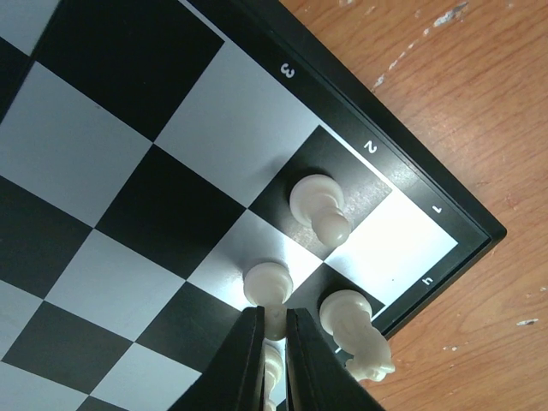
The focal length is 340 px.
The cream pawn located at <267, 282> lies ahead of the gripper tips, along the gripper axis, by 1 cm.
